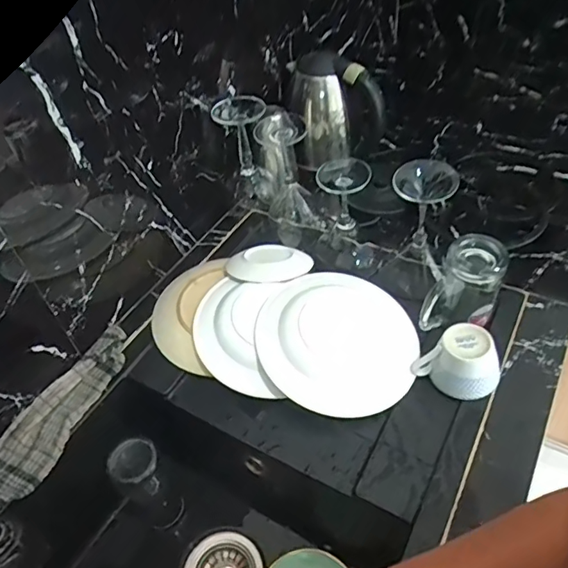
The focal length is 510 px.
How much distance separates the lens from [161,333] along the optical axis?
0.767 metres

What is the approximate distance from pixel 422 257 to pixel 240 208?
1.145ft

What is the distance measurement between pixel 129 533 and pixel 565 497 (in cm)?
63.3

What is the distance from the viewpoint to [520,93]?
1.239 m

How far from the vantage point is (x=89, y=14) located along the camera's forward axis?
1.957 ft

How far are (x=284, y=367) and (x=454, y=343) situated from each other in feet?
0.711

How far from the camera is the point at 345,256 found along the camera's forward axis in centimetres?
84.9

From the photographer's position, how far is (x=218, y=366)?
0.703 meters

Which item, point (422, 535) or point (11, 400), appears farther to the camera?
point (11, 400)

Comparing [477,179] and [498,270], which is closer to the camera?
[498,270]

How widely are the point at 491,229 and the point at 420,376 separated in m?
0.354

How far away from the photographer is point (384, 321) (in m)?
0.733

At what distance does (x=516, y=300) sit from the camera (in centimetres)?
81.1

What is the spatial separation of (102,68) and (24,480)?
518mm

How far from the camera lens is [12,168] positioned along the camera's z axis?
3.512 feet

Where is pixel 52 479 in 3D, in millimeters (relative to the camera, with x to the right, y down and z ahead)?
(-346, 291, 767)

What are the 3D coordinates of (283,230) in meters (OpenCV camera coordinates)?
(-0.002, -0.096, 0.921)

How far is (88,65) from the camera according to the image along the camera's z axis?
615 millimetres

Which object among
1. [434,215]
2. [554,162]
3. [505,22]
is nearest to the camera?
[434,215]

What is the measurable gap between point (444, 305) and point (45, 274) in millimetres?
659

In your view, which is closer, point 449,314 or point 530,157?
point 449,314

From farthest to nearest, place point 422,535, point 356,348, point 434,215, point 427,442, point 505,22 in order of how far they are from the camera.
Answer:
point 505,22 → point 434,215 → point 356,348 → point 427,442 → point 422,535

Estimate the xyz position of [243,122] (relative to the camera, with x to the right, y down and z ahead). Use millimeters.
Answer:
(-65, -256, 817)
